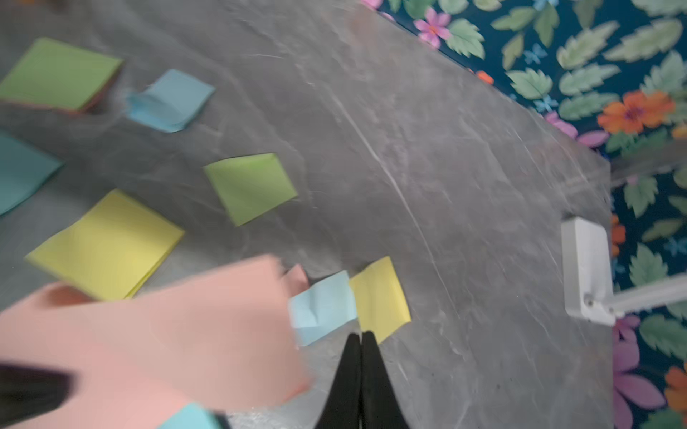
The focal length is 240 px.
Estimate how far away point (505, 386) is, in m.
0.306
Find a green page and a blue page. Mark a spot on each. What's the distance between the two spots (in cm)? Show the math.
Green page: pixel (251, 183), depth: about 28.1 cm
Blue page: pixel (168, 104), depth: about 27.0 cm
Gap in the image plane: about 12.2 cm
Depth gap = 28.1 - 27.0 = 1.1 cm
Total distance = sqrt(gap in the image plane^2 + depth gap^2) = sqrt(12.2^2 + 1.1^2) = 12.2 cm
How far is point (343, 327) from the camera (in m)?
0.271
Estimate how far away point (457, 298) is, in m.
0.318
